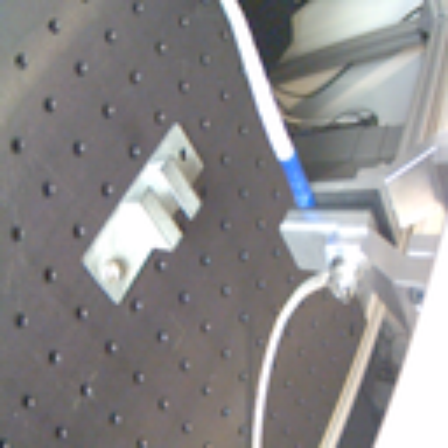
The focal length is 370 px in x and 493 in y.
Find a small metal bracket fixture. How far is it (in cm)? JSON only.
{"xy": [141, 222], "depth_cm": 20.6}
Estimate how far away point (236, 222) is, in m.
0.265
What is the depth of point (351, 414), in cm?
39.3
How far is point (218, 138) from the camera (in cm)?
25.4
